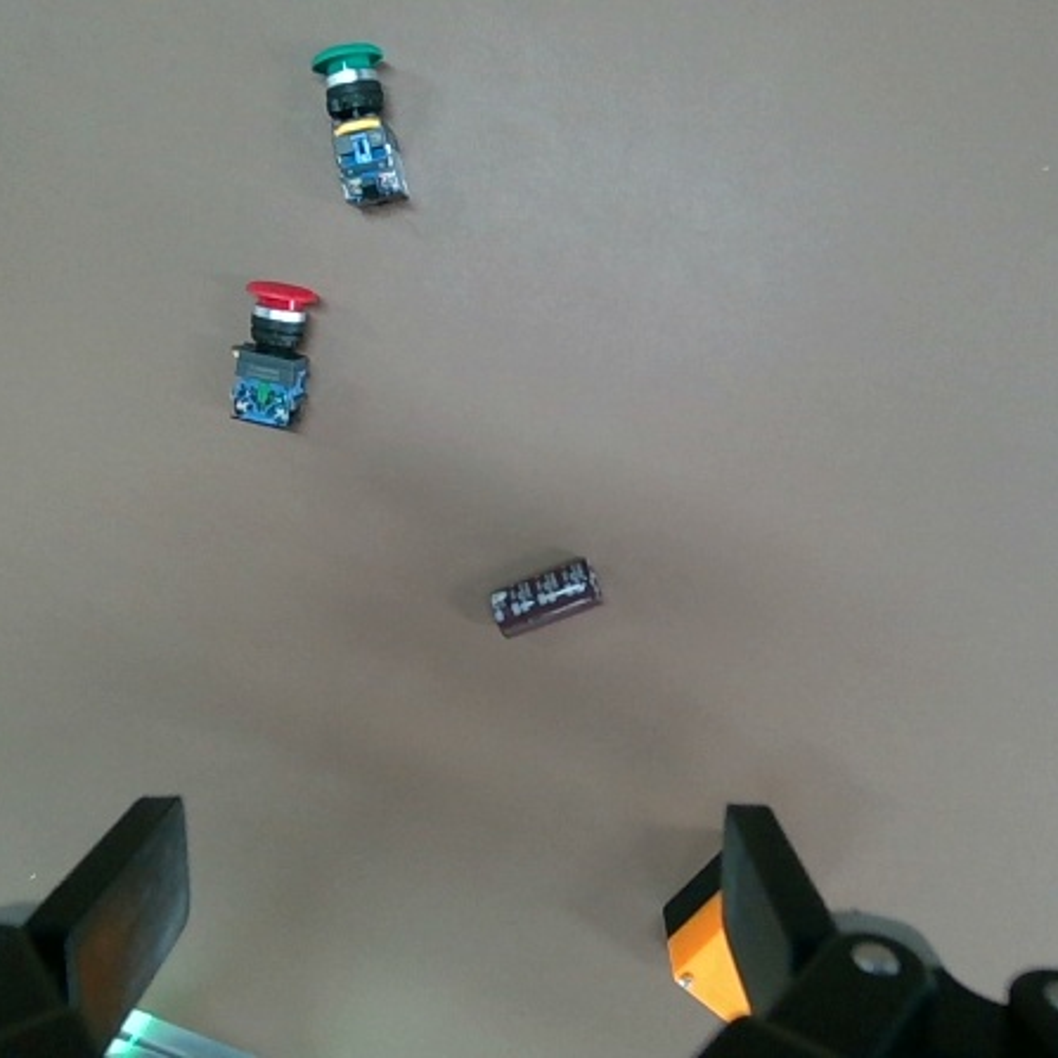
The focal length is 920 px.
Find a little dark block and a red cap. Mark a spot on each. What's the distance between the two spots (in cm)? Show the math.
Little dark block: at (562, 590), depth ≈ 53.5 cm
Red cap: at (273, 294), depth ≈ 49.5 cm
Gap across the image ≈ 22.8 cm
Depth gap = 53.5 - 49.5 = 4.0 cm
Straight-line distance = √(gap across the image² + depth gap²) = √(22.8² + 4.0²) = 23.1 cm
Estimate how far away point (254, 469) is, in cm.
55.1
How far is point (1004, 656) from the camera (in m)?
0.555
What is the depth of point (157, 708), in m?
0.585
